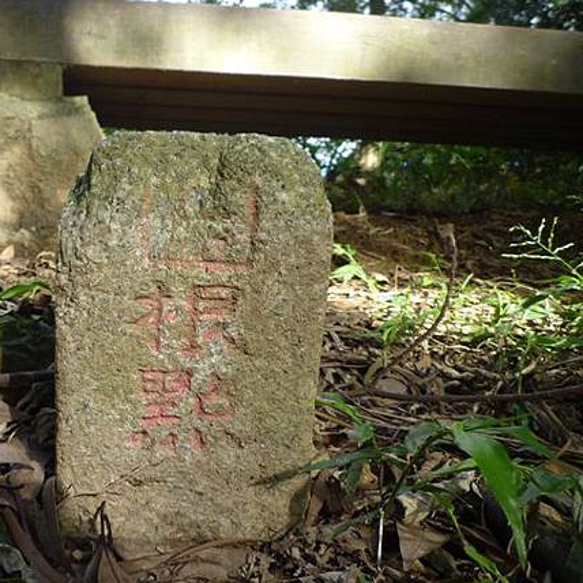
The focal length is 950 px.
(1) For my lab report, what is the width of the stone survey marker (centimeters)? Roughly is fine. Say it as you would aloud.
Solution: fourteen centimetres
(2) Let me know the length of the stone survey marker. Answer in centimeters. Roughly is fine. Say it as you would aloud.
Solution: twenty-one centimetres
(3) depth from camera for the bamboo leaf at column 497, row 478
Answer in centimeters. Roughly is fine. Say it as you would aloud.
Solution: forty-four centimetres
